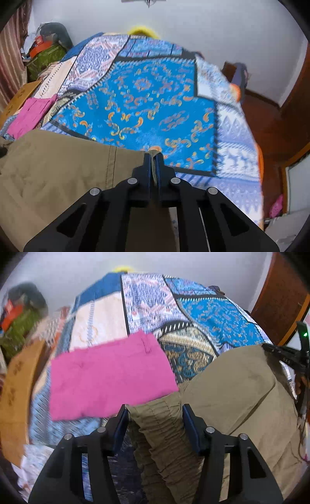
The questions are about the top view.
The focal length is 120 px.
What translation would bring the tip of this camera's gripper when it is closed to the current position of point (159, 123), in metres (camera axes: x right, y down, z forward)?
(0.011, -0.045, 0.044)

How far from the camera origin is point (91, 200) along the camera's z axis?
0.06 metres

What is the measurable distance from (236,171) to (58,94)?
488 mm

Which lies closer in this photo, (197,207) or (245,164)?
(197,207)

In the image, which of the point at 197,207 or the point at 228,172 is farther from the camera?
the point at 228,172

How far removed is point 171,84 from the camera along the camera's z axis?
8.62 inches

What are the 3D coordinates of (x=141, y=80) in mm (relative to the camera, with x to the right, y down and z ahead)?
(-19, -100, 232)

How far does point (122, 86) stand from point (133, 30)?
44.39 inches

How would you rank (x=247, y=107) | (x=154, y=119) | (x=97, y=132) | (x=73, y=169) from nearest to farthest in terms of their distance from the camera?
(x=73, y=169) → (x=97, y=132) → (x=154, y=119) → (x=247, y=107)

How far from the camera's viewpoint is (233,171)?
11.9 centimetres

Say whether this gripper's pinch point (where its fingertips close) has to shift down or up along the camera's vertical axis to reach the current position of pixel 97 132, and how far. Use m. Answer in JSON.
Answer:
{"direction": "up", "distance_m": 0.031}

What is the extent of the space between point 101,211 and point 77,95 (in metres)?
0.24

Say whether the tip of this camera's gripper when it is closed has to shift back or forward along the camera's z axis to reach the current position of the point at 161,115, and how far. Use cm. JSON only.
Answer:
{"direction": "forward", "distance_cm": 5.1}

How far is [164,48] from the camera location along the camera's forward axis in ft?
1.10

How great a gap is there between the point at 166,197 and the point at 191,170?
7.6 centimetres

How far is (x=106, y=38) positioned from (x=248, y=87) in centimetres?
162.6

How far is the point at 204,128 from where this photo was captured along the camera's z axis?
0.535ft

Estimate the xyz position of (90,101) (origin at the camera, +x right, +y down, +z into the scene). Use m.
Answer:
(-0.109, -0.049, 0.191)

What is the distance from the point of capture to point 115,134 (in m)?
0.16

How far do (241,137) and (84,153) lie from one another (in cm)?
22.4

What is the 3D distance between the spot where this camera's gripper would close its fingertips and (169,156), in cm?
2.7

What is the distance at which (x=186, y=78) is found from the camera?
0.23 m

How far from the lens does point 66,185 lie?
0.10m

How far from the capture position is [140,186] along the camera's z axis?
0.08 metres

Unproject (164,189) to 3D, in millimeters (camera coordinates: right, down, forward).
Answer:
(9, 41, 73)

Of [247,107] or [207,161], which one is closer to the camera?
[207,161]

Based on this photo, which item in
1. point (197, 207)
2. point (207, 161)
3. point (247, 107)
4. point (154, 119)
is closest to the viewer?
point (197, 207)
